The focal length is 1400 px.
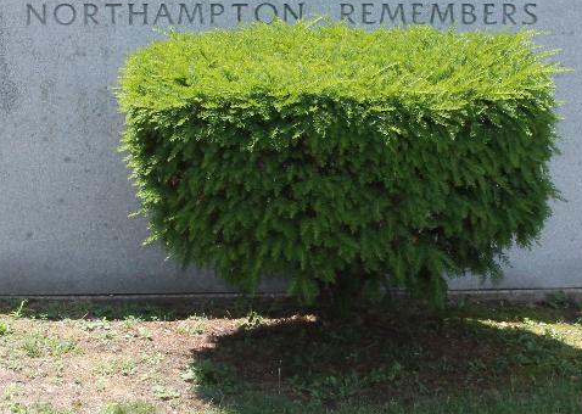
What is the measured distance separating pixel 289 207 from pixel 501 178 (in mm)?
789

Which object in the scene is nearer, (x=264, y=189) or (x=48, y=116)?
(x=264, y=189)

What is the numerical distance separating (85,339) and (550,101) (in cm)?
214

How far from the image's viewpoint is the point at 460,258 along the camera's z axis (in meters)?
5.32

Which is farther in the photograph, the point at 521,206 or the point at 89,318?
the point at 89,318

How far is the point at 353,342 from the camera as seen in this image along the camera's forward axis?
226 inches

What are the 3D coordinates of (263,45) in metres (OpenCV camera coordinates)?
(-0.11, -0.64, 5.52)

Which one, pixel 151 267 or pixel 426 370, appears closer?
pixel 426 370

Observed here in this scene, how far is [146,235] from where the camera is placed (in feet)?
21.1

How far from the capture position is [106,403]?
200 inches

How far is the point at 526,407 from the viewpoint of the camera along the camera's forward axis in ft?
16.9

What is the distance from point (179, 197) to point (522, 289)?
88.4 inches

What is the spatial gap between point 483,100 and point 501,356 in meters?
1.19

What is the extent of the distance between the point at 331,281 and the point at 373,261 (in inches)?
7.1

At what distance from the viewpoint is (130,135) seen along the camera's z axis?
17.1 feet

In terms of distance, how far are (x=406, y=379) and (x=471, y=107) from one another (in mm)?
1108

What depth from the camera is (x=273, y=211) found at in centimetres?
496

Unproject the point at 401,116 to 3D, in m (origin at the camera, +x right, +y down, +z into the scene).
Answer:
(0.39, -0.32, 4.94)

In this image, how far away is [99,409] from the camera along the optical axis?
5013 mm

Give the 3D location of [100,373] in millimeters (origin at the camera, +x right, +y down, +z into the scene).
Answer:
(-738, 643, 5407)

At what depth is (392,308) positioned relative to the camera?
620 cm
